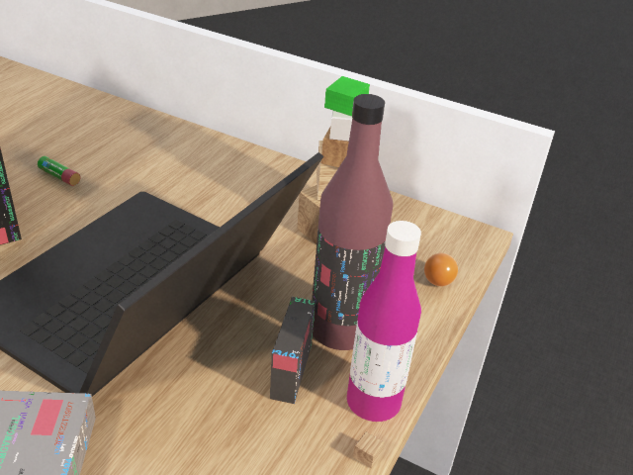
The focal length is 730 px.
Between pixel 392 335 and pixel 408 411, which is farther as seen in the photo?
pixel 408 411

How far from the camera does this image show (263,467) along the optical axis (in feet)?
2.345

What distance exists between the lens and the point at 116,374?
788mm

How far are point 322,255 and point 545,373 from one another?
1.070 meters

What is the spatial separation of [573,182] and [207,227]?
165.5cm

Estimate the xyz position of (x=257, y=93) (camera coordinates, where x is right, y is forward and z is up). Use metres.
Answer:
(-0.093, 1.151, 0.227)

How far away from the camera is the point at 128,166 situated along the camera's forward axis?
3.661ft

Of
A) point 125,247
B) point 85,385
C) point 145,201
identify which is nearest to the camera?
point 85,385

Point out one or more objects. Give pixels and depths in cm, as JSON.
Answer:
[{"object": "battery", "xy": [58, 170], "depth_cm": 106.2}, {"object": "bottle", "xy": [351, 229], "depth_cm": 73.7}, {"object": "laptop", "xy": [114, 263], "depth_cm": 91.8}, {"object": "ball", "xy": [440, 269], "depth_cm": 91.8}]

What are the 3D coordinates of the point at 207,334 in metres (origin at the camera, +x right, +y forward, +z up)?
(-0.127, 0.850, -0.114)

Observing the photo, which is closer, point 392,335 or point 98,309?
point 392,335

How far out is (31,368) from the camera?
0.786 m

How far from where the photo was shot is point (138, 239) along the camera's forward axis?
960 mm

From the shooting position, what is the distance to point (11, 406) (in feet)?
2.309

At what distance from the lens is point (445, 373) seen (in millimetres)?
1279

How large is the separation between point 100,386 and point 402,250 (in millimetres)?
358

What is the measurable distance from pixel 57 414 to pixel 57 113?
2.222 feet

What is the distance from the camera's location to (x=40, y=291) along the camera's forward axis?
34.28 inches
